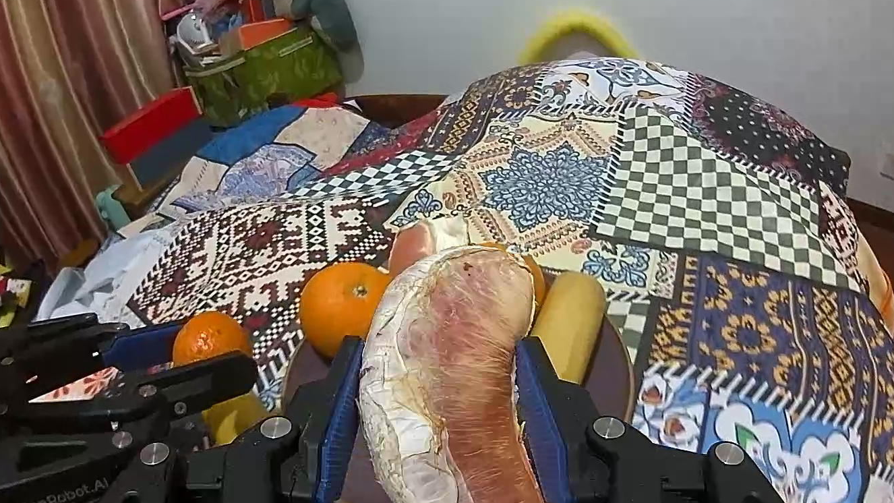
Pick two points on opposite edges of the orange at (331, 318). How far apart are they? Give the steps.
True span: about 5.7 cm
Edge pixels: (318, 351), (355, 262)
Span in the image = sqrt((355 - 318)^2 + (351 - 262)^2) = 96 px
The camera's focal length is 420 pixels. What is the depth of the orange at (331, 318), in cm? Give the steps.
Depth = focal length * true span / span in the image = 420 * 5.7 / 96 = 24.9 cm
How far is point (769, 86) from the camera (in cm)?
93.1
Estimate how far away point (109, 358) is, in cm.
13.5
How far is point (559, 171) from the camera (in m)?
0.406
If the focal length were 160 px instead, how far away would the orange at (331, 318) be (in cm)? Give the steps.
Depth = focal length * true span / span in the image = 160 * 5.7 / 96 = 9.5 cm
